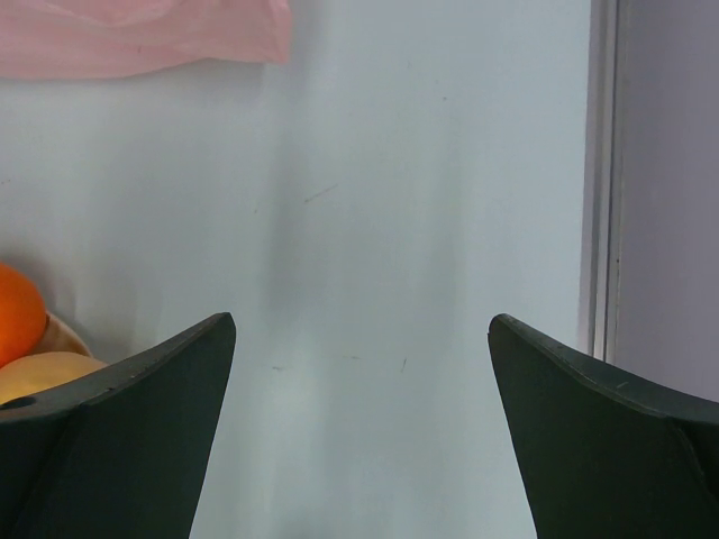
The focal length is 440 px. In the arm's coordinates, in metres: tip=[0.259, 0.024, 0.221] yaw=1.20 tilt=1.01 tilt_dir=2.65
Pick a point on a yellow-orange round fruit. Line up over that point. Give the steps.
Yellow-orange round fruit: at (36, 373)
Spot straight below the gripper: (316, 320)
Offset right in the image ≈ -0.164 m
Offset up in the image ≈ -0.029 m
Image right, in the arm's axes = (cos(yaw), sin(yaw)) = (cos(1.20), sin(1.20)) = (0.362, 0.932)
Image up, in the arm's axes = (-sin(yaw), cos(yaw)) = (-0.932, 0.362)
Move = offset right · image right + offset up · image up = -0.164 · (0.362, 0.932) + (-0.029) · (-0.932, 0.362) = (-0.032, -0.163) m
Target = tip + move = (0.259, 0.024) + (-0.032, -0.163) = (0.227, -0.139) m
Distance to move = √((-0.032)² + (-0.163)²) = 0.166 m
Lined up before moving (within 0.02 m)? 0.166 ≥ 0.02, so no
